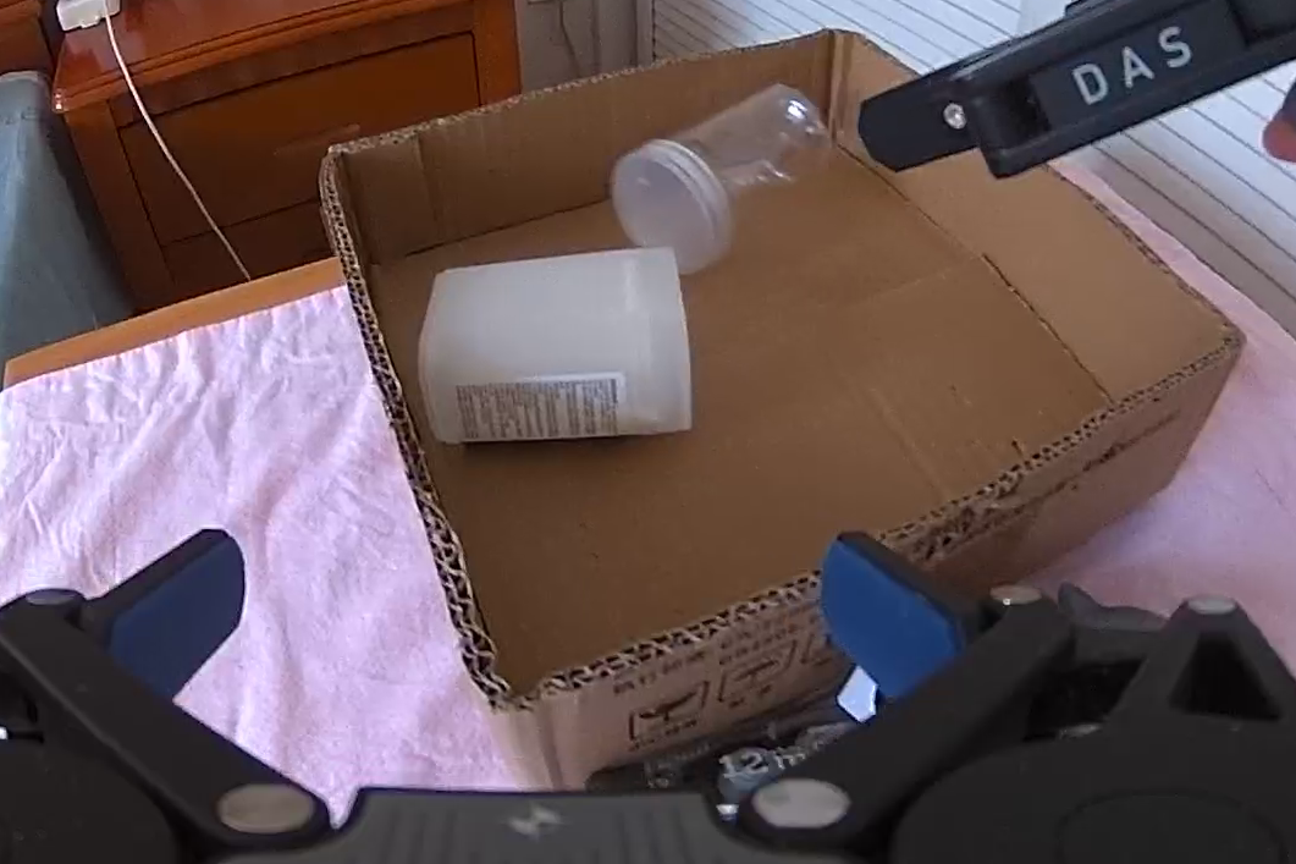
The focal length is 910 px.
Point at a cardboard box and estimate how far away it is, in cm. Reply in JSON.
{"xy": [947, 359], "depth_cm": 31.3}
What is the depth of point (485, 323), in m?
0.29
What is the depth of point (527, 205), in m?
0.40
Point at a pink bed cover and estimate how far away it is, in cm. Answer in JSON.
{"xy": [248, 427], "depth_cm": 34.2}
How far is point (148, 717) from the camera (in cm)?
7.0
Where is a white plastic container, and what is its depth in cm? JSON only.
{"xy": [533, 348], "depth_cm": 27.7}
